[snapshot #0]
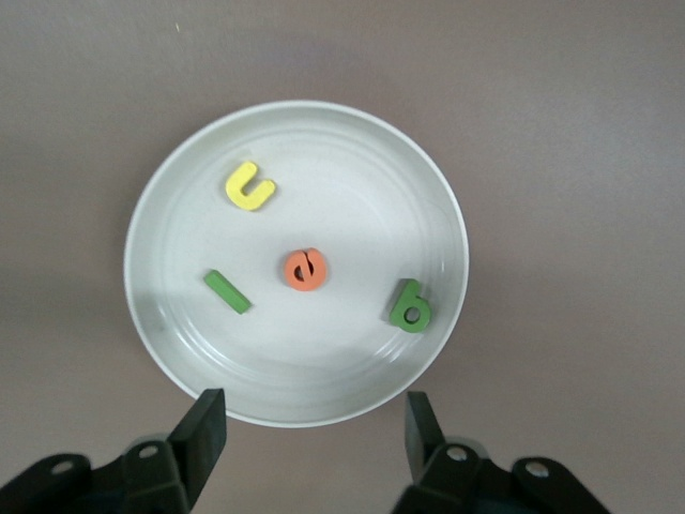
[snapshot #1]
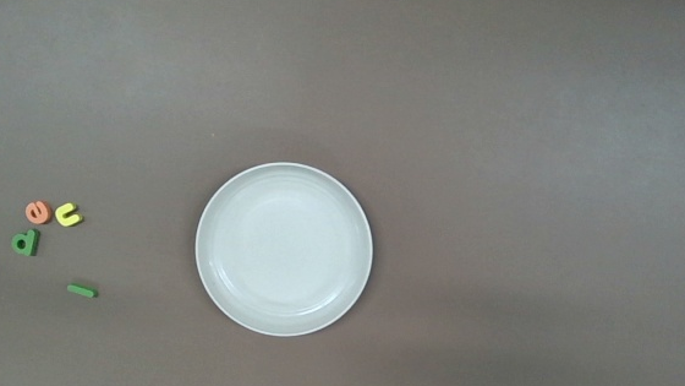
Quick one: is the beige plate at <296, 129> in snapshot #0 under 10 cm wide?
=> no
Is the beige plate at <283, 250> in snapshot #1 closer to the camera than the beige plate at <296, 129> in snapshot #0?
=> no
